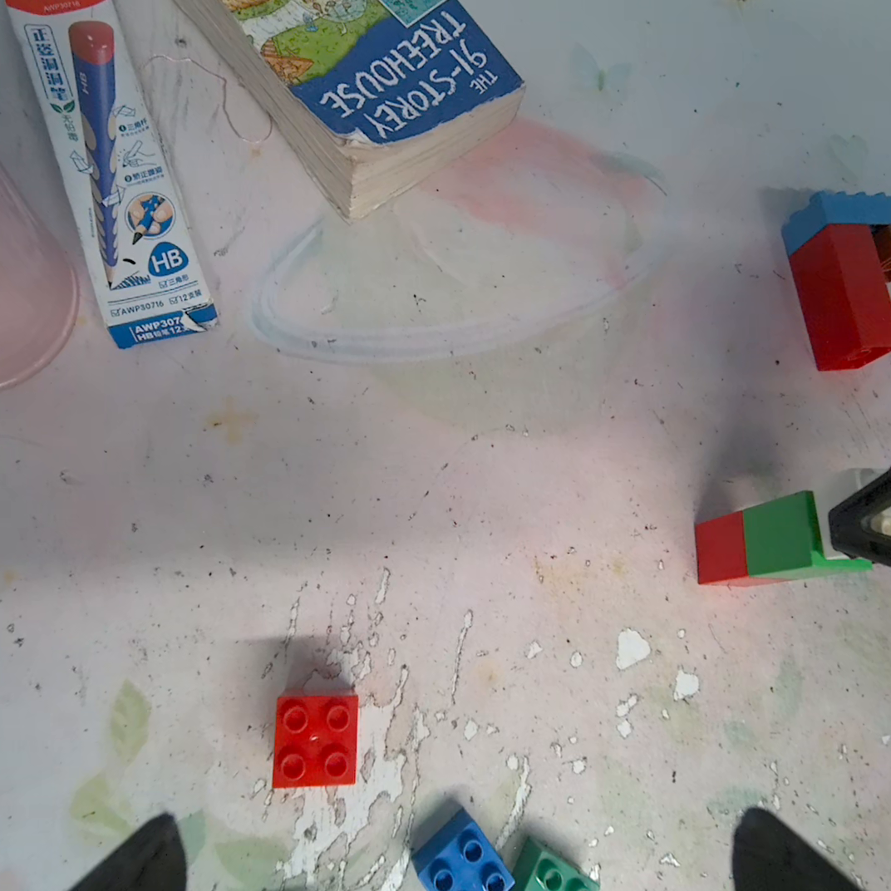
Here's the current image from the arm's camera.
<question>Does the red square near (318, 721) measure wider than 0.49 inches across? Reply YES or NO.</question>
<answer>YES</answer>
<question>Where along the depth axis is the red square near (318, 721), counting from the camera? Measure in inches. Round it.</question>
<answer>about 9 inches</answer>
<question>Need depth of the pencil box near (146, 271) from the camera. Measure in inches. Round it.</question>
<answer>about 10 inches</answer>
